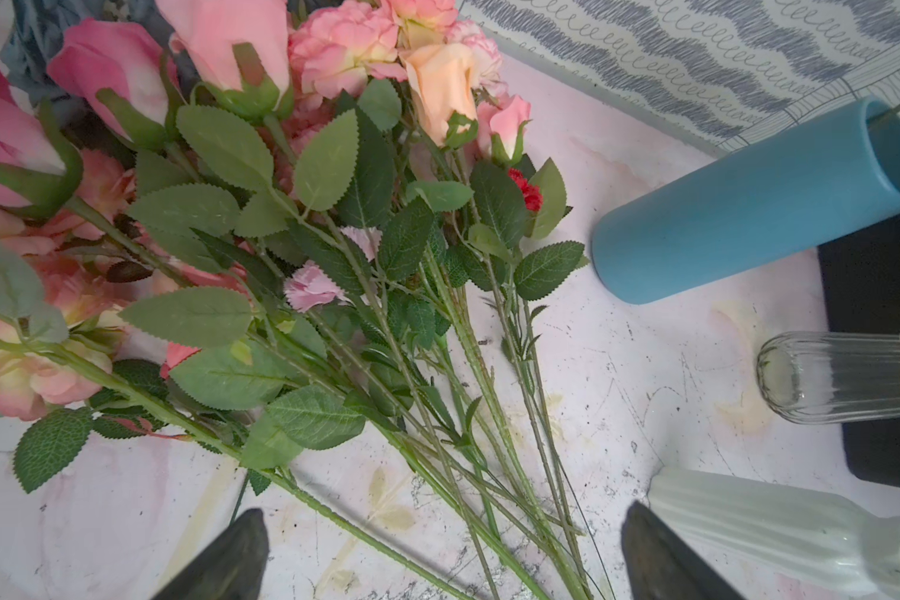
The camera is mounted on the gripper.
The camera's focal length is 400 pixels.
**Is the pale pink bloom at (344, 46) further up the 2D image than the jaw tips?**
yes

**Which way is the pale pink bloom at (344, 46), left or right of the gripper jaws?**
left

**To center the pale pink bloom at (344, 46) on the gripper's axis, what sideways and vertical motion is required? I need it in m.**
0.054 meters left, then 0.107 meters up

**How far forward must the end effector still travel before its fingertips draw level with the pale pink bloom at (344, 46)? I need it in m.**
~0.187 meters

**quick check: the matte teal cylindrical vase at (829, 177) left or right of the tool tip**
right

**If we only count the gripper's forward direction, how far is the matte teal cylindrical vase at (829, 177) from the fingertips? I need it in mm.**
~189 millimeters

